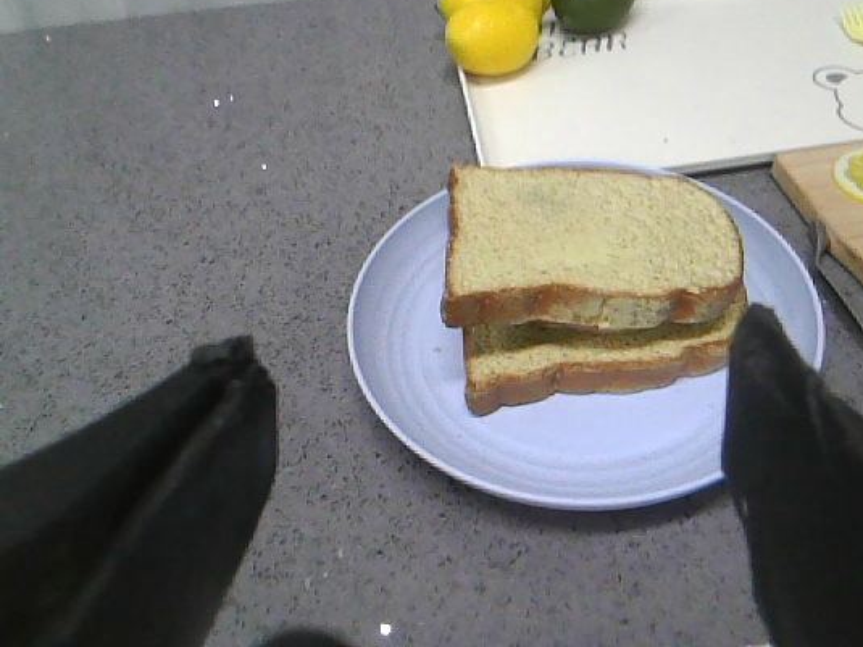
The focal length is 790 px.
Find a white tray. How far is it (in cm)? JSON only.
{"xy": [726, 73], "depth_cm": 59.3}
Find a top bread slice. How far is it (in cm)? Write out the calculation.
Pixel: (600, 250)
Opposite edges: (449, 243), (743, 254)
Size in the image = √((743 − 449)² + (254 − 243)²) = 294 px
Physical size ≈ 13.7 cm
Depth = focal length × physical size ÷ size in the image = 790 × 13.7 ÷ 294 = 36.8 cm
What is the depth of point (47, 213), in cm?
50.8
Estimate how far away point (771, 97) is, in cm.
56.4
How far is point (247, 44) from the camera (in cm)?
68.0
